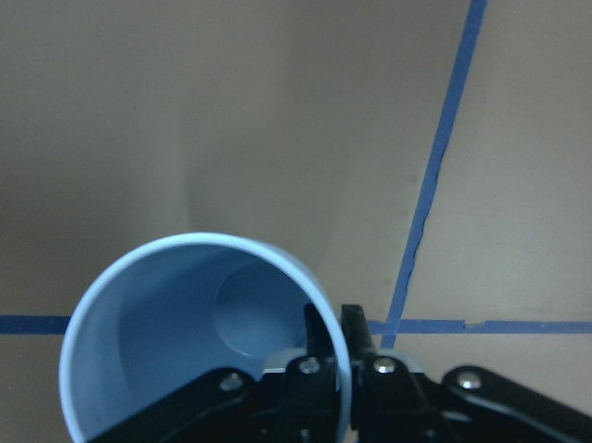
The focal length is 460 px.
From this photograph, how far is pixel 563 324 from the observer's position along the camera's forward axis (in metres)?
0.33

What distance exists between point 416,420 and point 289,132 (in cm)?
16.3

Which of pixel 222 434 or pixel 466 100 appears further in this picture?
pixel 466 100

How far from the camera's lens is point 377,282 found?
268 mm

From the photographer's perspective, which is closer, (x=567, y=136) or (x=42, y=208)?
(x=42, y=208)

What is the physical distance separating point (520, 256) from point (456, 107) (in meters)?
0.11

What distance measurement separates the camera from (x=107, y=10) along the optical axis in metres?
0.19

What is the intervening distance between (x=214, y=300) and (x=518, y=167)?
19.4cm

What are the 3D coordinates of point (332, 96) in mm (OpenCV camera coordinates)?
(18, -62, 225)

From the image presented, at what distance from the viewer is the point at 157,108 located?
0.667 ft

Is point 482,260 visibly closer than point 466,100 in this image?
No

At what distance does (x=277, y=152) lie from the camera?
0.740ft

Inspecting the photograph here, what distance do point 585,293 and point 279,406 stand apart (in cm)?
31.6

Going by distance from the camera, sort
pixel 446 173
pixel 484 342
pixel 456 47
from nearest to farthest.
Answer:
pixel 456 47
pixel 446 173
pixel 484 342

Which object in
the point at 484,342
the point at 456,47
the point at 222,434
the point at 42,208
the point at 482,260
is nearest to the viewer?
the point at 222,434

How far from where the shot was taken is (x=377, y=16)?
21.9 centimetres

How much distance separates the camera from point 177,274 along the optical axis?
19.1 centimetres

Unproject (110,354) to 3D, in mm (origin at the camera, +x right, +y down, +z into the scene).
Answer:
(-64, 46, 160)

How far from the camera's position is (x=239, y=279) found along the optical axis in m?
0.24

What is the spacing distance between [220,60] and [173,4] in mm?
29

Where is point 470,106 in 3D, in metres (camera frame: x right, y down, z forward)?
(0.096, -0.063, 0.250)

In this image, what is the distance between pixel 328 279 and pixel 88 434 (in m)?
0.15

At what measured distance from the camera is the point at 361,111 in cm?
23.2
